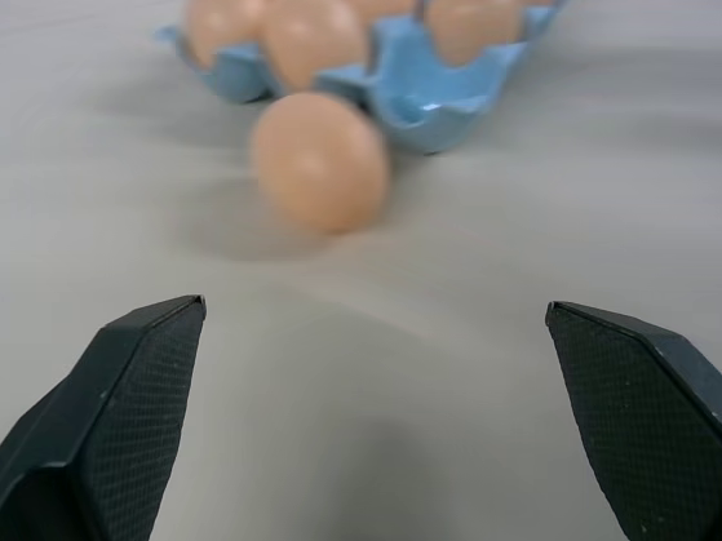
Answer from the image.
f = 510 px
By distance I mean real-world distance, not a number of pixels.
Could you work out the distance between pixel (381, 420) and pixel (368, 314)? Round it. 0.04 meters.
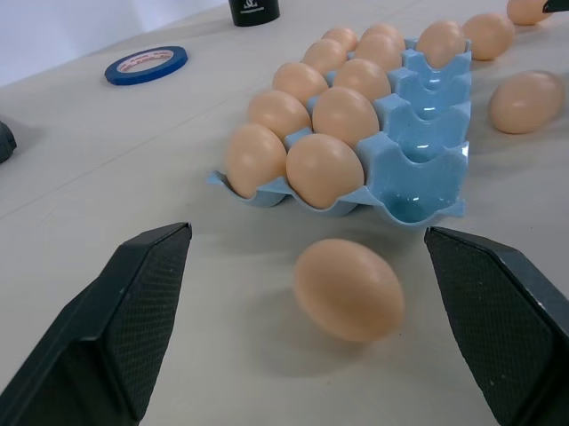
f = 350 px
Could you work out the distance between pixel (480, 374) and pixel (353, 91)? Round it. 0.18 meters.
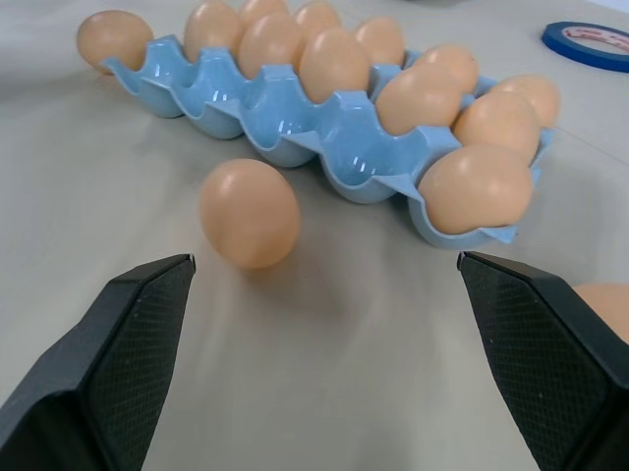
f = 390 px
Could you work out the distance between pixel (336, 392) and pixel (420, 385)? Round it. 0.03 meters.
